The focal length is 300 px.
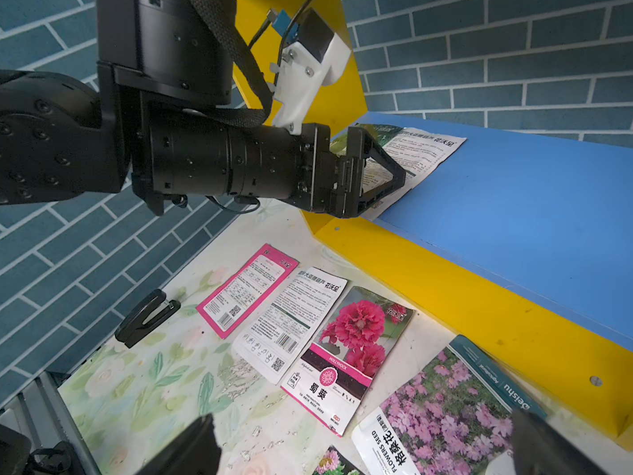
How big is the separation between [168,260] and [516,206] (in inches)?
28.79

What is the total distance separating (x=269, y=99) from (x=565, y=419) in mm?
382

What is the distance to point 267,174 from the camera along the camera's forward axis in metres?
0.249

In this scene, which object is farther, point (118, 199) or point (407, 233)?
point (118, 199)

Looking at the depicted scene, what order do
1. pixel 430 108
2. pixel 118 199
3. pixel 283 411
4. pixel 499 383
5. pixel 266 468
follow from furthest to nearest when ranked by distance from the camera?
1. pixel 118 199
2. pixel 430 108
3. pixel 283 411
4. pixel 266 468
5. pixel 499 383

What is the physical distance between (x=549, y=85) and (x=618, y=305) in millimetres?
415

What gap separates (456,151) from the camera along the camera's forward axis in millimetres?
379

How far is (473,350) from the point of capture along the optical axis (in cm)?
33.1

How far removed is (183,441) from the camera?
0.083 meters

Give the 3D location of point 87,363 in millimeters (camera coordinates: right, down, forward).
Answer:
(-414, 218, 604)

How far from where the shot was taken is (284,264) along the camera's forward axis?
581mm

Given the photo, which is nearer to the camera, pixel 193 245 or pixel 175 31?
pixel 175 31

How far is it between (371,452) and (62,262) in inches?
25.17

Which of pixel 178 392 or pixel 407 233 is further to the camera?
pixel 178 392

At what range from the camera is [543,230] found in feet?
0.815

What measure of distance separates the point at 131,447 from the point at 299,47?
506mm

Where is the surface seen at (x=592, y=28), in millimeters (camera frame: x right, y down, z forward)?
(380, -270, 379)

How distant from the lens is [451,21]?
496 millimetres

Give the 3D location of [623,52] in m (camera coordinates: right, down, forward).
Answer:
(0.420, -0.236, 0.369)

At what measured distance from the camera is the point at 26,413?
1.869 ft

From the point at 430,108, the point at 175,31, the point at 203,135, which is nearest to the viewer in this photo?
the point at 175,31

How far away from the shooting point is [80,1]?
594mm
